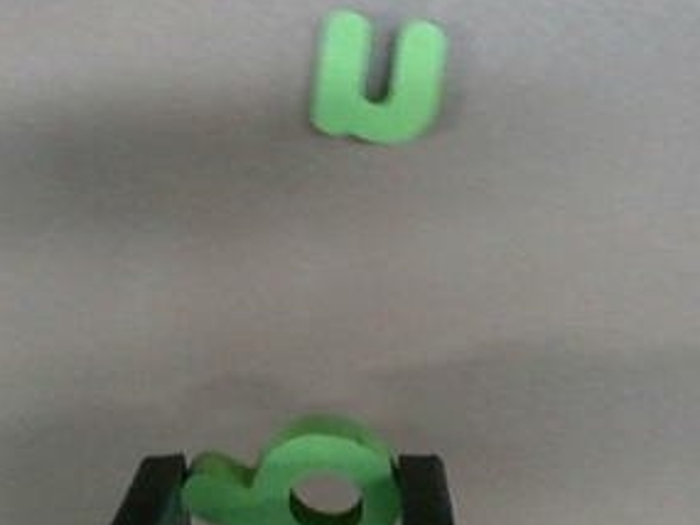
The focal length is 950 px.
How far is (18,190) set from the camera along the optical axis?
0.632 feet

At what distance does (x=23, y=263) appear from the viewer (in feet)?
0.644

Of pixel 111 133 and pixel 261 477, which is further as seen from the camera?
pixel 111 133

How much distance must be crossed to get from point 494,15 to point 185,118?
6.4cm

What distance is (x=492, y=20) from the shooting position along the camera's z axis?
18.2cm

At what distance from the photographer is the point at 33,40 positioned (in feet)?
0.608

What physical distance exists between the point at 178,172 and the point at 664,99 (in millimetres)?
98

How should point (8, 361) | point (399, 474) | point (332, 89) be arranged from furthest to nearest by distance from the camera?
1. point (8, 361)
2. point (332, 89)
3. point (399, 474)

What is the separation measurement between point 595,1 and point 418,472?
95 millimetres

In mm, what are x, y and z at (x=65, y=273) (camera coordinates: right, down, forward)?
(-58, 2, 197)

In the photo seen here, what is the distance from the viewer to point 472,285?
195 millimetres

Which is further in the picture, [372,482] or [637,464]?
[637,464]

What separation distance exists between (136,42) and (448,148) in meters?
0.065

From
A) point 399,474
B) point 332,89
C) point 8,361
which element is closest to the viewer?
point 399,474

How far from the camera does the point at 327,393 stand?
0.660 feet

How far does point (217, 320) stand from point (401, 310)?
0.038m

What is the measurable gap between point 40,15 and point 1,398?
80mm

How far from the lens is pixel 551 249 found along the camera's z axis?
192 millimetres

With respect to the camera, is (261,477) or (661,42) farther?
(661,42)

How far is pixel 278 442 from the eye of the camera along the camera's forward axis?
0.155 metres

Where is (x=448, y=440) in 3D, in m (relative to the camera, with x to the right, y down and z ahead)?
(0.020, 0.036, 0.203)

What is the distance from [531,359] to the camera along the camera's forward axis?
0.649 feet

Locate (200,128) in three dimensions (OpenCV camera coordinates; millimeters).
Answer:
(-30, -27, 189)
